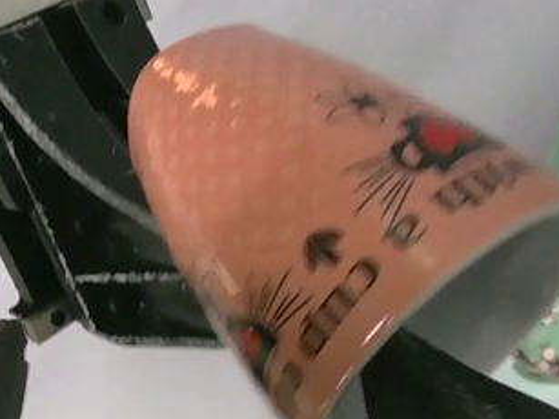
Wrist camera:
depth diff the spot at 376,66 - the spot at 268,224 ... 55.4 centimeters
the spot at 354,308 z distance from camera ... 11.4 centimeters
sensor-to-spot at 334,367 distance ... 11.5 centimeters
